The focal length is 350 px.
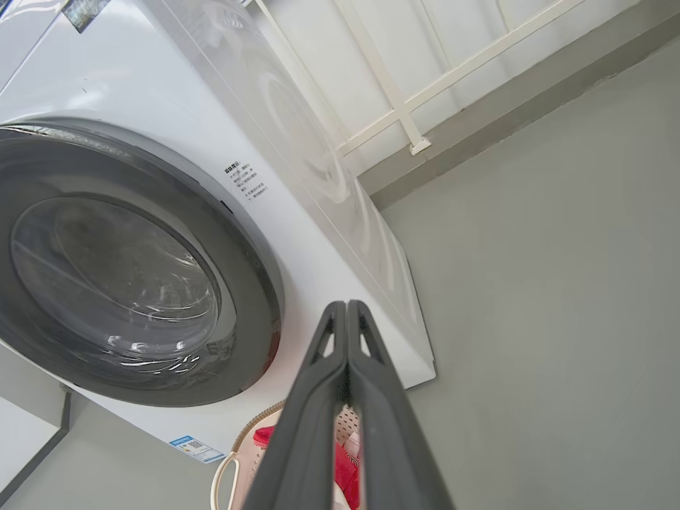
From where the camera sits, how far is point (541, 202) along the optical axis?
765 millimetres

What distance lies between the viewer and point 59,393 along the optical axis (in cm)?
147.2

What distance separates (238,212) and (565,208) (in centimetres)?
66.3

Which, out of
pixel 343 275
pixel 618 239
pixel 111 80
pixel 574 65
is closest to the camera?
pixel 111 80

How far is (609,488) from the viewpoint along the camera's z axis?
375 mm

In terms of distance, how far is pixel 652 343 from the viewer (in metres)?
0.451

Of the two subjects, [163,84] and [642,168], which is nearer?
[163,84]

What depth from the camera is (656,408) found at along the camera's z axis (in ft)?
1.310

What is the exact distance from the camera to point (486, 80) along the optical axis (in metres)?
1.170

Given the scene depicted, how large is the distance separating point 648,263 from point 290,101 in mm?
635

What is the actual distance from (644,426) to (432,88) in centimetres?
101.5

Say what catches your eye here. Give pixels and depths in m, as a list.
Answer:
- cream-white barred railing [404, 117]: 1.113 m

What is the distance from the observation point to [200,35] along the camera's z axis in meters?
0.383

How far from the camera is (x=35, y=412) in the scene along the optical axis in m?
1.322

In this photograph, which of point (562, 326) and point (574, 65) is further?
point (574, 65)

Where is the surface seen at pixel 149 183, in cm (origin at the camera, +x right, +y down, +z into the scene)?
(-20.2, -7.7, 36.0)

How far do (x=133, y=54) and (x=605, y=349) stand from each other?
0.679 m

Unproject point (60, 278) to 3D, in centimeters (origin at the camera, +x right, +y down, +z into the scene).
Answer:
(-43.2, 3.5, 51.7)
